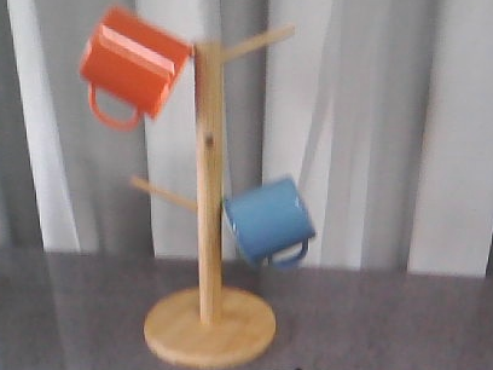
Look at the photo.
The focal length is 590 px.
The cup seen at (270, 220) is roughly 67 mm across.
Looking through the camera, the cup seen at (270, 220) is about 522 mm away.
